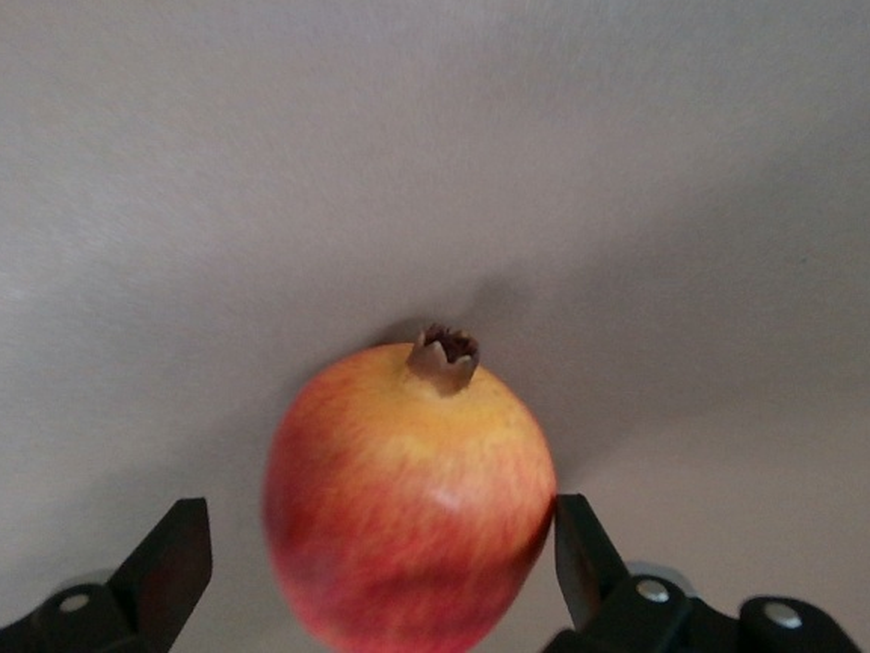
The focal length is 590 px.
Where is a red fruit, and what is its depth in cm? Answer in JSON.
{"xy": [408, 501], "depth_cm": 12.2}
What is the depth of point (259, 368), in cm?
17.9
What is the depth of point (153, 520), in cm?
19.4
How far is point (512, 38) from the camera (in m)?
0.156
